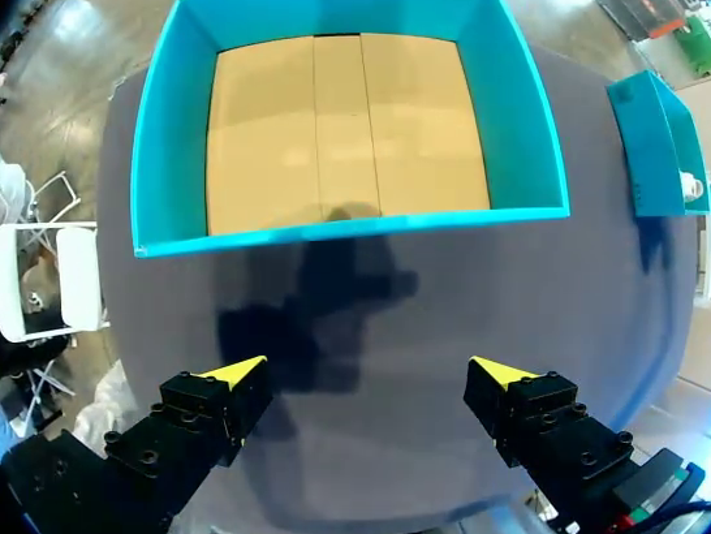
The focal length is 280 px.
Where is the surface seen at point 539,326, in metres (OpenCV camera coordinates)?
(0.279, 0.093, 0.346)

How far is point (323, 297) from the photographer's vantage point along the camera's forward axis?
0.32 m

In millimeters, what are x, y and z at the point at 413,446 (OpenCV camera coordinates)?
(85, 277, 352)

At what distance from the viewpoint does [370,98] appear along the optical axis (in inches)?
11.69

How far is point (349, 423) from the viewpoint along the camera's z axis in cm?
34.2

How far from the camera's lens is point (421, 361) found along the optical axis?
0.34 m

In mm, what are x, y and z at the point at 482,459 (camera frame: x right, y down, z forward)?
(220, 348, 366)

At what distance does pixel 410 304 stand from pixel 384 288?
1.51 inches

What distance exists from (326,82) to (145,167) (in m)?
0.24

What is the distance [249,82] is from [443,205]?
0.30 m

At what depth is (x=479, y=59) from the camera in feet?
0.82

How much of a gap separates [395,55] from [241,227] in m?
0.30

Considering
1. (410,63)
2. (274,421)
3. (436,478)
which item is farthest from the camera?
(436,478)

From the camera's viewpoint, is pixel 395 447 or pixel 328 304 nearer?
pixel 328 304

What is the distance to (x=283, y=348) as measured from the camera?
32.6 cm

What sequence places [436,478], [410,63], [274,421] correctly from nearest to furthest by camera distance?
[410,63] < [274,421] < [436,478]

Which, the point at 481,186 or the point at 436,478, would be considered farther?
the point at 436,478

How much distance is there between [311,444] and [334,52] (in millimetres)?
552

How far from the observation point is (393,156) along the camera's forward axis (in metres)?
0.31

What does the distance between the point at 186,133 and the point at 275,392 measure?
0.34 metres

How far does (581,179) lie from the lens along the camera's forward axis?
32.8 centimetres

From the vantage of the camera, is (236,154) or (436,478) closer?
(236,154)

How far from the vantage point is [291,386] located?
0.33 meters
